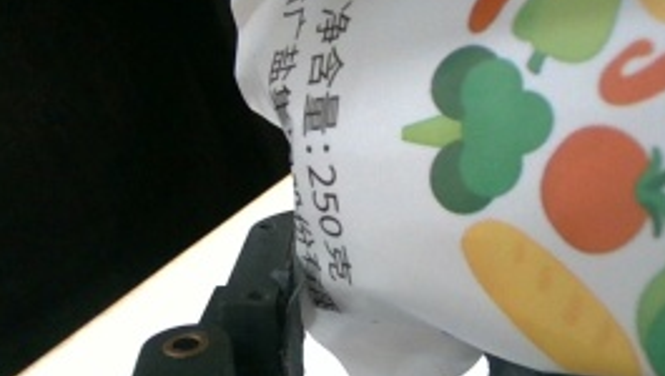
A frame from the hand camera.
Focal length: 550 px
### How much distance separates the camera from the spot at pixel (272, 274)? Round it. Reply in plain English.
Looking through the camera, the spot at pixel (272, 274) is about 9 cm away.

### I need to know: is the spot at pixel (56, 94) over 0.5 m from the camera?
yes

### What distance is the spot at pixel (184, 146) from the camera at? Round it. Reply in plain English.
From where the picture was taken, the spot at pixel (184, 146) is about 126 cm away.

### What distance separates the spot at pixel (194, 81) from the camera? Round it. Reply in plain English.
The spot at pixel (194, 81) lies at roughly 128 cm from the camera.

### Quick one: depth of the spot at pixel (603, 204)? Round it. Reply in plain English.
From the lens, the spot at pixel (603, 204) is about 5 cm away.

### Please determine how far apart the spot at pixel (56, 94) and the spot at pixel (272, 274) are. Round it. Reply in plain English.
The estimated distance from the spot at pixel (272, 274) to the spot at pixel (56, 94) is 110 cm.

